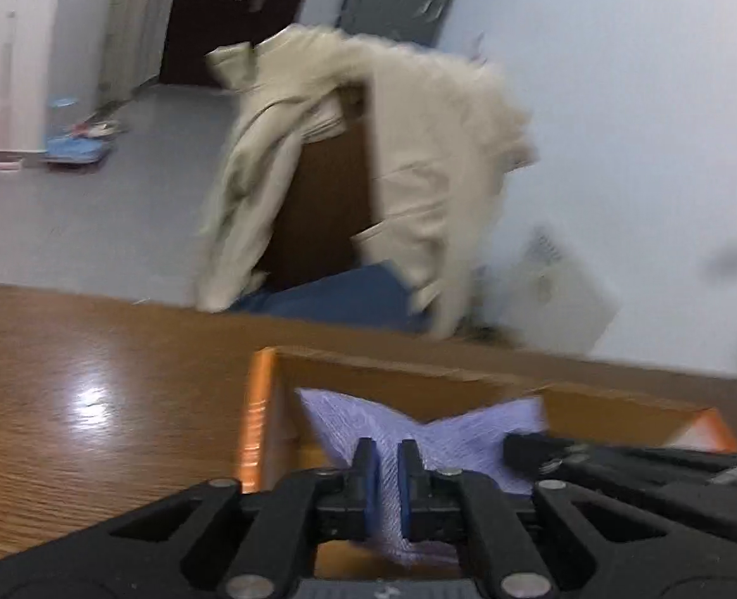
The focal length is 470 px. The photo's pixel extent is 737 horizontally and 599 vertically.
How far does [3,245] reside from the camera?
145.2 cm

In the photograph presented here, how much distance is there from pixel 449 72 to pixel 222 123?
281.5 cm

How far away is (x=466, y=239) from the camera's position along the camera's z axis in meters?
0.85

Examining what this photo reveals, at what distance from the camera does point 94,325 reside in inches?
11.54

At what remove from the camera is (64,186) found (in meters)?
1.90

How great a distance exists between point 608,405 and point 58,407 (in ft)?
1.14

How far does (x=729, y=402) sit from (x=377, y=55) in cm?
75.7

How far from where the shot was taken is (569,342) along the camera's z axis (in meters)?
1.12

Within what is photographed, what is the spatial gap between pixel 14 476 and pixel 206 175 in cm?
238.0

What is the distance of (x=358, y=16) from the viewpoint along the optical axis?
89.77 inches

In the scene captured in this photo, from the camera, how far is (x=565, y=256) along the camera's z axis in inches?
46.67

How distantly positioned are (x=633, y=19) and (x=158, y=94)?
372.8 centimetres

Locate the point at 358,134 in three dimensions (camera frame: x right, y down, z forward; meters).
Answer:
(-0.020, -0.287, 0.790)

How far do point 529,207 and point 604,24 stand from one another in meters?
0.64

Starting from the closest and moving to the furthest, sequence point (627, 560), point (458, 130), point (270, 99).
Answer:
point (627, 560) → point (270, 99) → point (458, 130)

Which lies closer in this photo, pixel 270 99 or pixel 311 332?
pixel 311 332

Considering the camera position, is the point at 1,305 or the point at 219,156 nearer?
the point at 1,305

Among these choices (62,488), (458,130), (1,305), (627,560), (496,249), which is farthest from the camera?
(496,249)

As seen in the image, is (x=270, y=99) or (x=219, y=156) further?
(x=219, y=156)

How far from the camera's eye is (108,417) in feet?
0.79

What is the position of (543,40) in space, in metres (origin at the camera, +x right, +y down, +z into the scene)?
(0.595, -0.920, 1.397)

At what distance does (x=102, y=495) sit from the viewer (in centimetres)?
20.0

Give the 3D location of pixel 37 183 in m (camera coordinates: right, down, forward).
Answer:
(-1.629, -0.597, 1.861)
